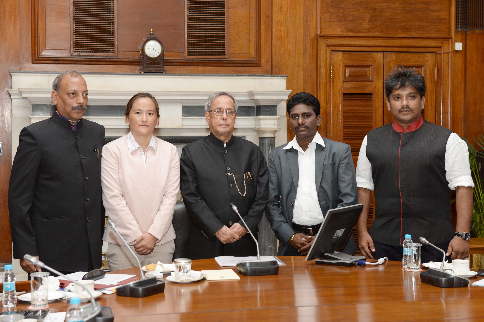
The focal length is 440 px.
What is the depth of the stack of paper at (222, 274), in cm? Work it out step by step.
Opposite edges: (201, 271), (240, 278)
Actual size ≈ 18.0 cm
Size in the image = sqrt((240 - 201)^2 + (278 - 271)^2) = 40 px
Depth = focal length * actual size / size in the image = 440 * 18.0 / 40 = 198.0 cm
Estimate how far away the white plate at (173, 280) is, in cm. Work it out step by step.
Opposite edges: (166, 277), (205, 278)
Actual size ≈ 16.9 cm
Size in the image = sqrt((205 - 166)^2 + (278 - 277)^2) = 39 px
Depth = focal length * actual size / size in the image = 440 * 16.9 / 39 = 190.7 cm
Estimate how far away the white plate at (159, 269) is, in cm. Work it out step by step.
Opposite edges: (142, 269), (174, 267)
Actual size ≈ 14.9 cm
Size in the image = sqrt((174 - 142)^2 + (269 - 267)^2) = 32 px
Depth = focal length * actual size / size in the image = 440 * 14.9 / 32 = 204.9 cm
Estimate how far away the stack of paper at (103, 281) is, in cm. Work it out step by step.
Opposite edges: (57, 276), (126, 279)
Actual size ≈ 29.9 cm
Size in the image = sqrt((126 - 57)^2 + (279 - 276)^2) = 69 px
Depth = focal length * actual size / size in the image = 440 * 29.9 / 69 = 190.7 cm
